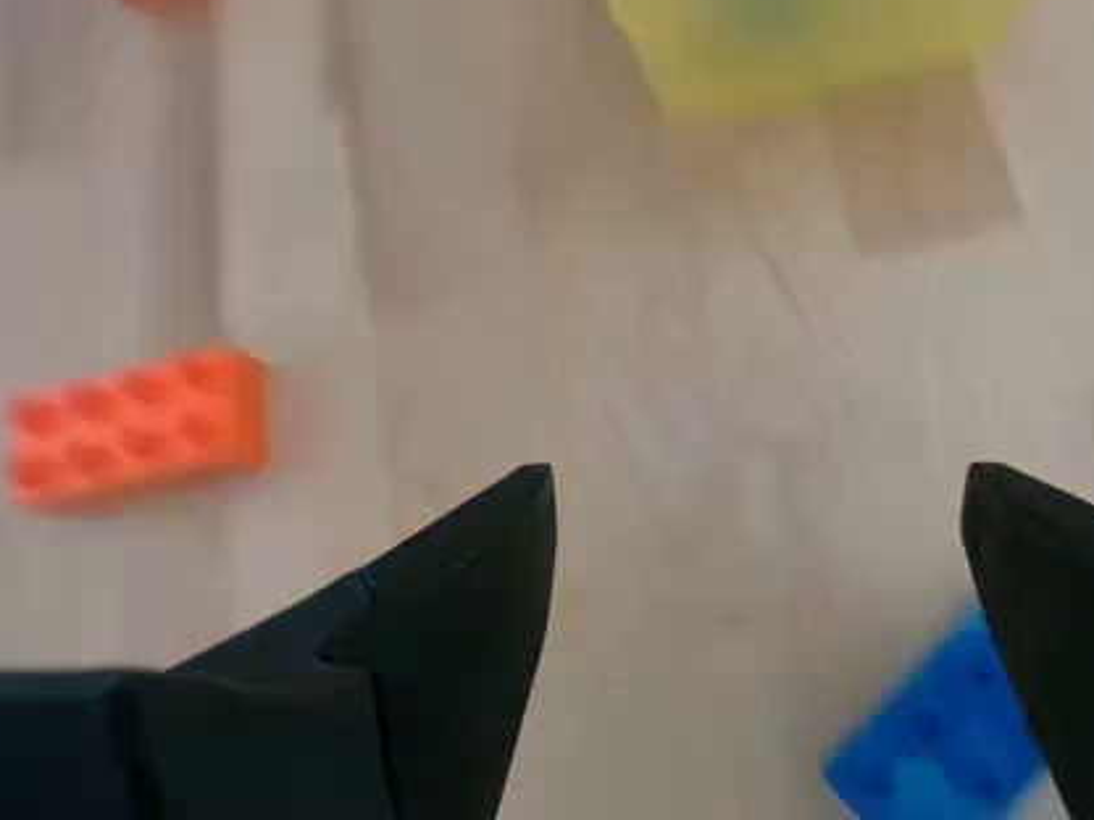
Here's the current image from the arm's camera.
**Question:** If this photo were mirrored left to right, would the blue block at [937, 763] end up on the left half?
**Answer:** yes

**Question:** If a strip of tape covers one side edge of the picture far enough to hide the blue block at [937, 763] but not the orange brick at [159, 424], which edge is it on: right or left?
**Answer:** right

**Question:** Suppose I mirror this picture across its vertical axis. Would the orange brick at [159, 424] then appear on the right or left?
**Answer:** right

